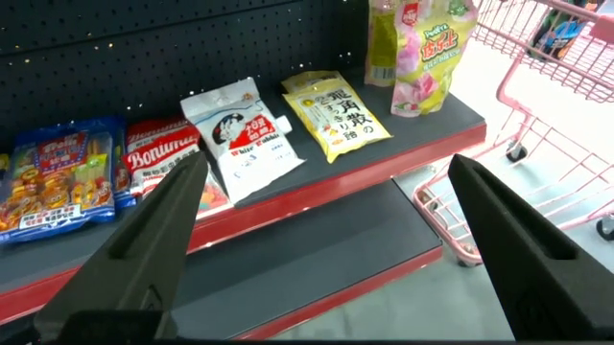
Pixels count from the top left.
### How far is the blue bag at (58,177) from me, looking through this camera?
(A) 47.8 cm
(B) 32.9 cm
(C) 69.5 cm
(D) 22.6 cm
(A)

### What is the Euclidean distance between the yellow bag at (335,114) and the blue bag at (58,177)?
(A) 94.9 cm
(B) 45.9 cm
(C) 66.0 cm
(B)

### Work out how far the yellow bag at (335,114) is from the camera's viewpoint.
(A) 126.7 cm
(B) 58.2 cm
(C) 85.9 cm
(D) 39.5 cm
(B)

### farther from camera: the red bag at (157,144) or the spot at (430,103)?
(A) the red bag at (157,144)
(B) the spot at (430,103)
(B)

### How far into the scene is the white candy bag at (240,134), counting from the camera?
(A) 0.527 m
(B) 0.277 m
(A)

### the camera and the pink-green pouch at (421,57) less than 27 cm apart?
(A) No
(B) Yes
(A)

